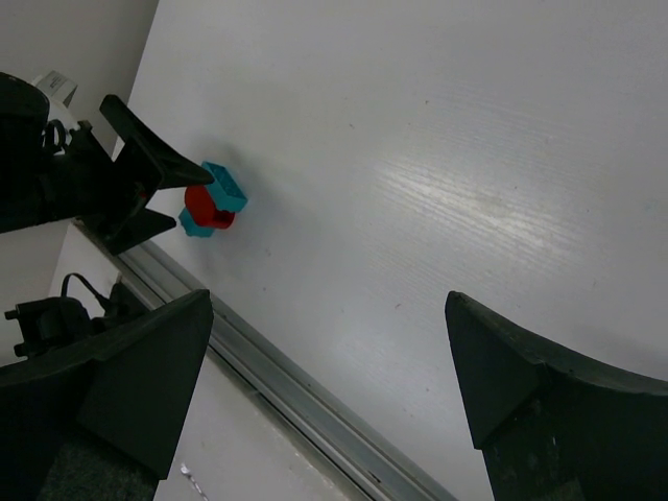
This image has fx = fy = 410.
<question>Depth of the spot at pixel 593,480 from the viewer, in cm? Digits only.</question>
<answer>6.5</answer>
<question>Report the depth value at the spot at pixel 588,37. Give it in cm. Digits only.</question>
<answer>28.9</answer>
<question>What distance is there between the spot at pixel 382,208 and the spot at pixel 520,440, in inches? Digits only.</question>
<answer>11.6</answer>
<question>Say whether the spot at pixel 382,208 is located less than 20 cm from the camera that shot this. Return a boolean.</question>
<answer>False</answer>
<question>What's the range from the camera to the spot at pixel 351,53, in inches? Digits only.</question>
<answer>15.9</answer>
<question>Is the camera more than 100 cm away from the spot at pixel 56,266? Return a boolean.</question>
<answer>False</answer>
